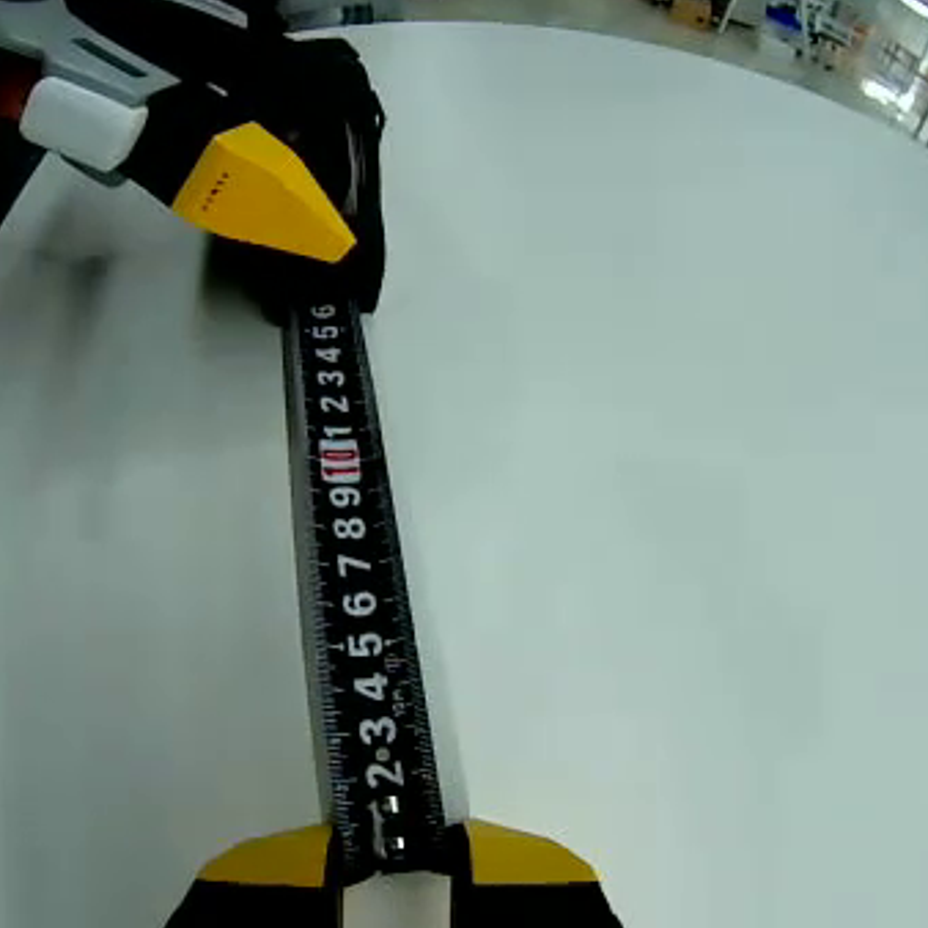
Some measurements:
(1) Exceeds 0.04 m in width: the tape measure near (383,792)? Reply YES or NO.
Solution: NO
